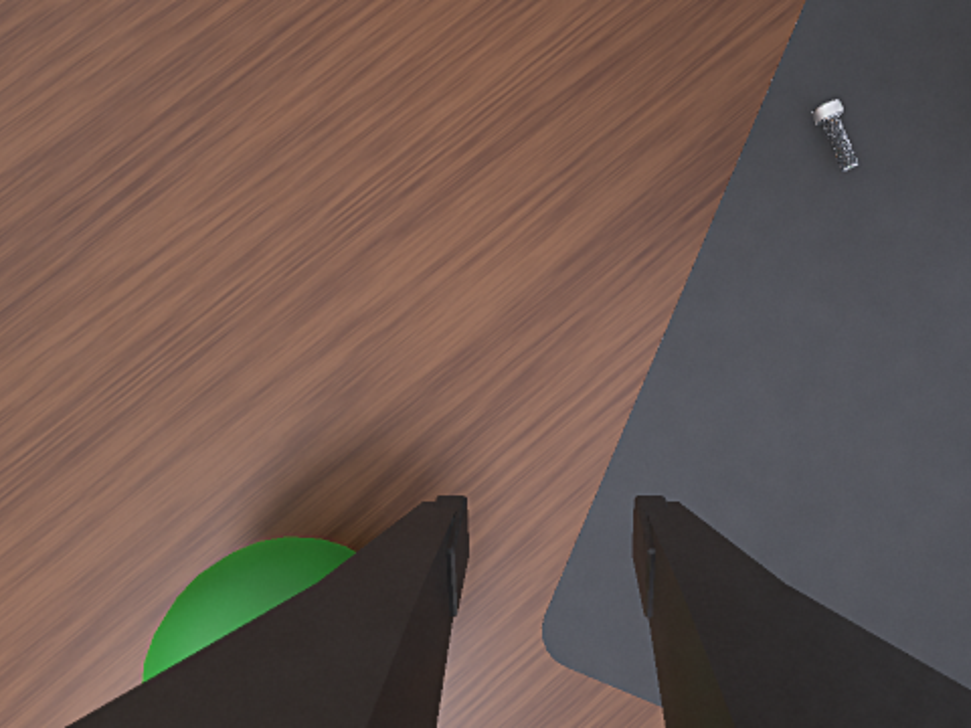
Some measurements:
1. How far to the side of the end effector does the bolt seen at <836, 132> lie? I need it in metres.
Right: 0.096m
2. wrist view, fingers at the bolt seen at <836, 132>, up or down?
Up
3. Distance of the spot at <589, 136> from the gripper fingertips? I need it in metres.
0.149m
4. The spot at <377, 320> is the target. How far do I shift sideways and vertically to align? I need it in metres.
Left: 0.057m, up: 0.013m
5. In which direction and by how much should the end effector translate sideways to align with the spot at <280, 369>? I need it in metres.
Left: 0.087m
